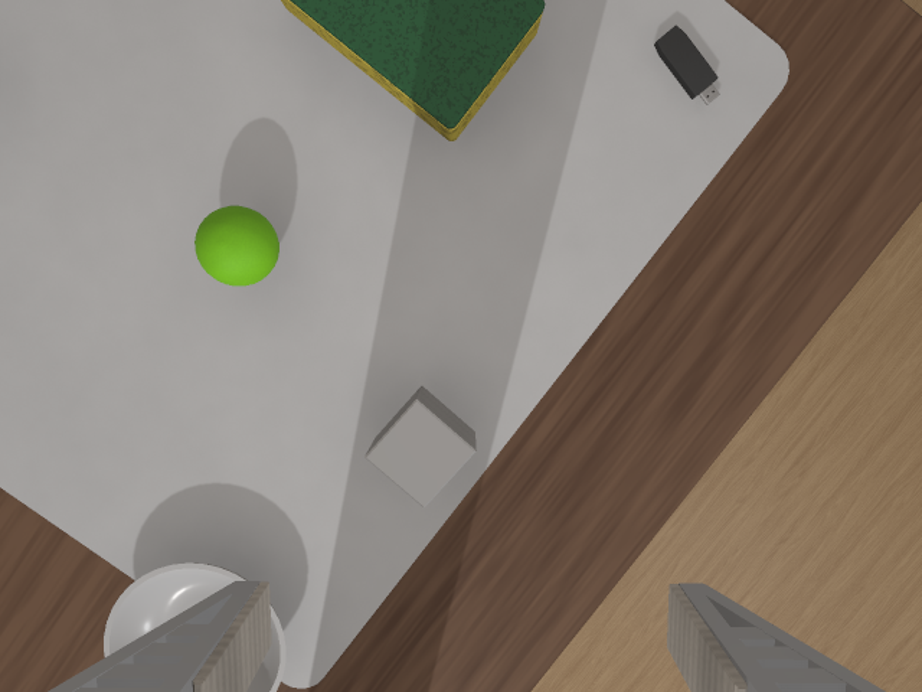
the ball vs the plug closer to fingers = The ball.
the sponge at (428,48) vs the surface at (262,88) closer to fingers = The sponge at (428,48).
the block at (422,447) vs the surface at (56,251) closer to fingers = The block at (422,447).
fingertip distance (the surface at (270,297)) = 25.0 centimetres.
